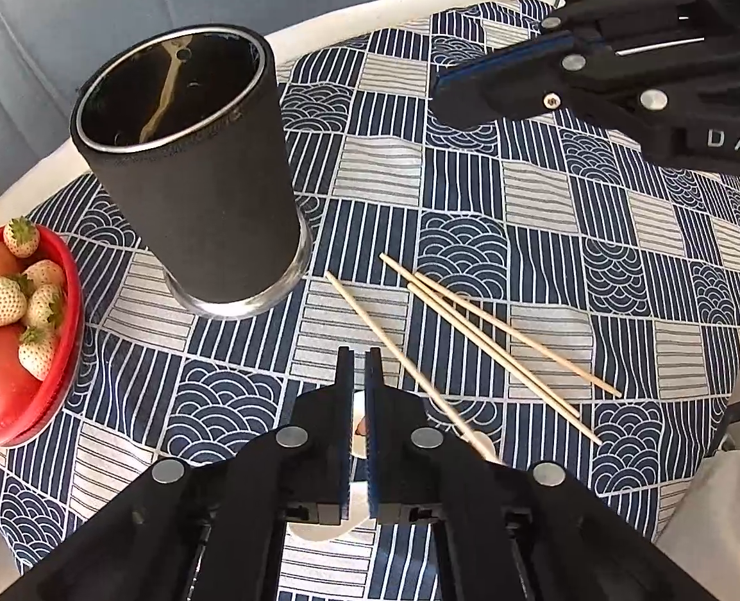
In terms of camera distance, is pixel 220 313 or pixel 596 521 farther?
pixel 220 313

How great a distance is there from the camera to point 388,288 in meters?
0.284

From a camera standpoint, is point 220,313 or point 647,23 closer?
point 647,23

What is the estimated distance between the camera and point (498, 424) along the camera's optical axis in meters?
0.250

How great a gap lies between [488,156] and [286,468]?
34.0 cm

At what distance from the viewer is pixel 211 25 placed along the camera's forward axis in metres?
0.162

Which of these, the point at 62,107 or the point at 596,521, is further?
the point at 62,107

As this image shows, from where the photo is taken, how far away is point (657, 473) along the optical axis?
0.234 m

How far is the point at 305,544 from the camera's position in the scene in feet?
0.698

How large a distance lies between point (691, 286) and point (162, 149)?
445 mm

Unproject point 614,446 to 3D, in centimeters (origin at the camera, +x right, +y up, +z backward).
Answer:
(18.5, -11.5, -24.4)

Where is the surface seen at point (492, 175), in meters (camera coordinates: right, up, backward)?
(0.112, 0.111, -0.332)

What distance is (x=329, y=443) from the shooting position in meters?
0.086

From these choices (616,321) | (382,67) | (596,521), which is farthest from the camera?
(382,67)

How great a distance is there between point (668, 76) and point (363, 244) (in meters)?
0.246

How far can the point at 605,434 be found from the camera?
0.813 ft

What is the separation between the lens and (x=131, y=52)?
15.4 centimetres

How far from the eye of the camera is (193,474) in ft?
0.226

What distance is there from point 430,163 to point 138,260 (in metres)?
0.262

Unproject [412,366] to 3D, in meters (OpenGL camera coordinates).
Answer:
(0.028, -0.044, -0.261)

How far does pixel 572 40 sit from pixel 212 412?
0.272 meters

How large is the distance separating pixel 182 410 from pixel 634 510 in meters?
0.342

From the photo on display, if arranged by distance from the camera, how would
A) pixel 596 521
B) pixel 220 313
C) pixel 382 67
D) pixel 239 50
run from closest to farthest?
pixel 596 521, pixel 239 50, pixel 220 313, pixel 382 67
